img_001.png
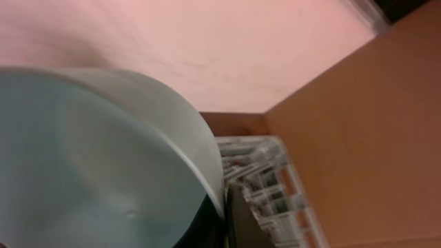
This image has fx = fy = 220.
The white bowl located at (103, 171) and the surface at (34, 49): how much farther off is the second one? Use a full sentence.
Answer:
The front-to-back separation from the white bowl located at (103, 171) back to the surface at (34, 49) is 0.110 metres.
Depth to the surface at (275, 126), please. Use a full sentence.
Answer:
The camera is separated from the surface at (275, 126) by 0.689 metres.
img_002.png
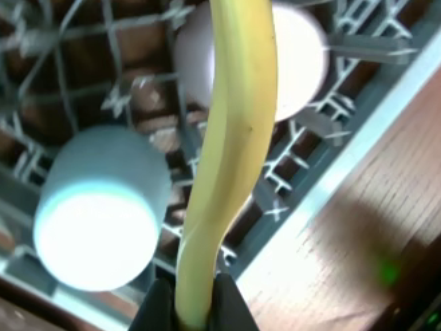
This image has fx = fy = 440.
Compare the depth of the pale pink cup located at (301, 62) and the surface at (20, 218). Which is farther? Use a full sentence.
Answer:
Of the pair the pale pink cup located at (301, 62) and the surface at (20, 218), the one farther out is the surface at (20, 218).
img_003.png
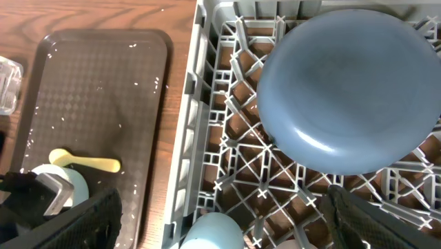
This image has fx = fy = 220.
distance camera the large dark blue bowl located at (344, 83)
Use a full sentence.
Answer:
The large dark blue bowl located at (344, 83) sits 0.232 metres from the camera.
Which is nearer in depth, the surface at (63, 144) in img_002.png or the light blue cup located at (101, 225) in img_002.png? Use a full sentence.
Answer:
Comparing the surface at (63, 144) in img_002.png with the light blue cup located at (101, 225) in img_002.png, the nearer to the camera is the light blue cup located at (101, 225) in img_002.png.
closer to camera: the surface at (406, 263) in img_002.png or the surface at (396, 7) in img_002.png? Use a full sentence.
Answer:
Comparing the surface at (406, 263) in img_002.png with the surface at (396, 7) in img_002.png, the nearer to the camera is the surface at (396, 7) in img_002.png.
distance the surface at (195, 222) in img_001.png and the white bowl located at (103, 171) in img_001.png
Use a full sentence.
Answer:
The segment joining the surface at (195, 222) in img_001.png and the white bowl located at (103, 171) in img_001.png has a length of 0.098 metres.
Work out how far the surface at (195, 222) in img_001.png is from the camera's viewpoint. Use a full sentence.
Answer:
The range from the camera to the surface at (195, 222) in img_001.png is 0.066 metres.
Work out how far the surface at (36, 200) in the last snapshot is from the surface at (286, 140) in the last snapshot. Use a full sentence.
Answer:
The real-world distance between the surface at (36, 200) in the last snapshot and the surface at (286, 140) in the last snapshot is approximately 0.305 metres.
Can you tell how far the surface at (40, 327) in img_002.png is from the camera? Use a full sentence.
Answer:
From the lens, the surface at (40, 327) in img_002.png is about 0.345 metres away.
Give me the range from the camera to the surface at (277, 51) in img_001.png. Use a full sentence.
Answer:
Seen from the camera, the surface at (277, 51) in img_001.png lies at a depth of 0.423 metres.
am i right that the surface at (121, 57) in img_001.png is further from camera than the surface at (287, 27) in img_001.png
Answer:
no
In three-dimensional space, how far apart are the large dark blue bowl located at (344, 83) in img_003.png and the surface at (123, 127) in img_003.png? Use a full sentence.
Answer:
The vector from the large dark blue bowl located at (344, 83) in img_003.png to the surface at (123, 127) in img_003.png has a length of 0.354 metres.
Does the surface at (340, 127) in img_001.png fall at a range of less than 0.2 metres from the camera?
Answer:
no
